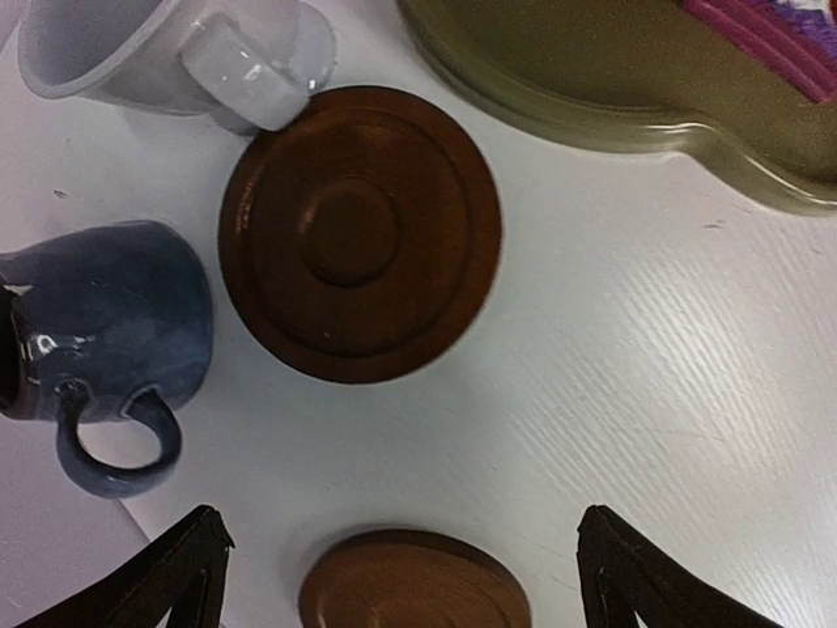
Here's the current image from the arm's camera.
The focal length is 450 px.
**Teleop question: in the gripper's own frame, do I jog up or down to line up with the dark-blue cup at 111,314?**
up

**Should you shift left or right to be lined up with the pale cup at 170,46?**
left

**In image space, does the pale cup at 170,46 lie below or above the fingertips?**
above

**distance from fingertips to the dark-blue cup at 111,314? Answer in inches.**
4.7 in

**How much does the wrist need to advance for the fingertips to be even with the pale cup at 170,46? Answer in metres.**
0.032 m

